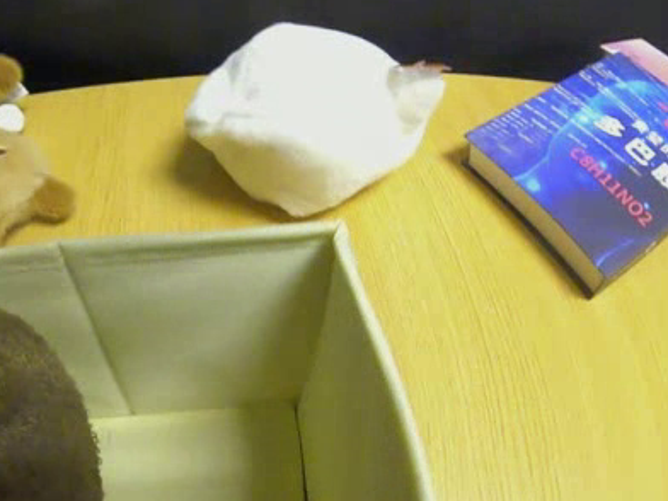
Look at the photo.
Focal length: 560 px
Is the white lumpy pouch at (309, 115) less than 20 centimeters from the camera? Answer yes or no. No
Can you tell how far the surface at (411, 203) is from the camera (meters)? 0.442 meters
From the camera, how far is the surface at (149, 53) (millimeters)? 561 millimeters
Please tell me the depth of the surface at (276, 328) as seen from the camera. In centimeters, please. 23.8 centimeters
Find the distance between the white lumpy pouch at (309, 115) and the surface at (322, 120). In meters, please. 0.009 meters
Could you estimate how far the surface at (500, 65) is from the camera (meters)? 0.701 meters
